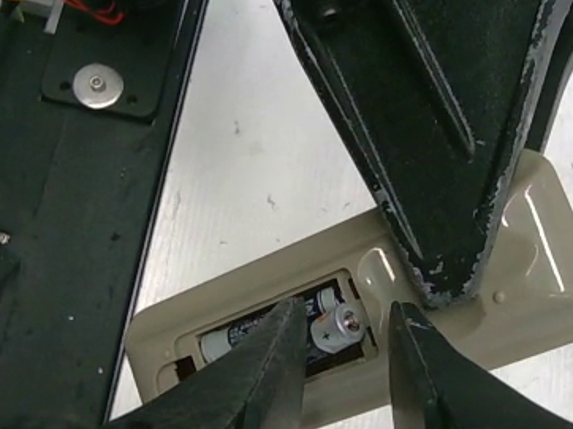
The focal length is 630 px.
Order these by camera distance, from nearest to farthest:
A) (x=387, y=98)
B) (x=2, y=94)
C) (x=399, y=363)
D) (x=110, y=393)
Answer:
(x=399, y=363) → (x=387, y=98) → (x=110, y=393) → (x=2, y=94)

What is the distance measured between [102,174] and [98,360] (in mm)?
110

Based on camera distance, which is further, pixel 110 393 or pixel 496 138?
pixel 110 393

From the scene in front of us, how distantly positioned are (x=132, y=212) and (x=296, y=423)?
0.909ft

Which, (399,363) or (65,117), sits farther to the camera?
(65,117)

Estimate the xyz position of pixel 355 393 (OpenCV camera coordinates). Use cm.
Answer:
(1.8, 4.5, 15.6)

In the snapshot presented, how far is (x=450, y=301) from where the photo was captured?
13.7 centimetres

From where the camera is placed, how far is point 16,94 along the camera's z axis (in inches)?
15.68

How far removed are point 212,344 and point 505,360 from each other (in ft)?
0.250

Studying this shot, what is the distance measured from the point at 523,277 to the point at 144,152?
30.0 centimetres

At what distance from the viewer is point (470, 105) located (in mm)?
136

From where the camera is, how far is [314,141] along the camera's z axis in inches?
16.11

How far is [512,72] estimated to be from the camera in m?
0.132

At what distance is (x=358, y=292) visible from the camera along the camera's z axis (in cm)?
15.5

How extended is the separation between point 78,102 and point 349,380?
30.0 cm

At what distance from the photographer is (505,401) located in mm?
83

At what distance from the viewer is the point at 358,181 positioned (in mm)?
404

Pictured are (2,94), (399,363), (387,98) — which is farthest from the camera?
(2,94)

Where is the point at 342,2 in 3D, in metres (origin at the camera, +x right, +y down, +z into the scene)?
(0.013, -0.049, 0.145)

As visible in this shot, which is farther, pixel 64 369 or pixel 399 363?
pixel 64 369

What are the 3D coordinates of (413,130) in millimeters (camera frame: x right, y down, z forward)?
(29, -19, 140)

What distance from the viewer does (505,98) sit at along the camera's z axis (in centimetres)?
13.3

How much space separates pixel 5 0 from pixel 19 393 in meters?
0.237
